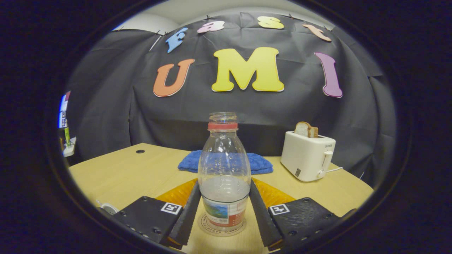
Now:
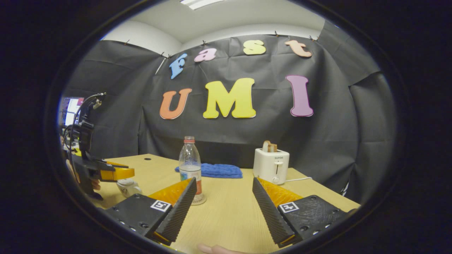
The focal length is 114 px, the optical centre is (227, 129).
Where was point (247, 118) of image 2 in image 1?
[273, 92]
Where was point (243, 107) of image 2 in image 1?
[267, 78]
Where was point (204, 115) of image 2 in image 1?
[214, 88]
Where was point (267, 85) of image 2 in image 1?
[293, 57]
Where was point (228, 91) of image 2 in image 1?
[245, 59]
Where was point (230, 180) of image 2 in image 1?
[259, 177]
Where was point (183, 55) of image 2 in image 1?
[183, 29]
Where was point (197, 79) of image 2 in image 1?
[201, 49]
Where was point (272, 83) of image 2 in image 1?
[298, 56]
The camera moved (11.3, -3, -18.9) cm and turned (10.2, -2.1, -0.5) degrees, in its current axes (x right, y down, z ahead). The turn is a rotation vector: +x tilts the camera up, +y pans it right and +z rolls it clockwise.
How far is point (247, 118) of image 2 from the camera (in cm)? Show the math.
Same point in image 1: (273, 92)
Lens distortion: too large to triangulate
Depth ≈ 68.4 cm
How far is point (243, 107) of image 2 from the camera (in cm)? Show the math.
Same point in image 1: (267, 78)
Lens distortion: too large to triangulate
Depth ≈ 69.6 cm
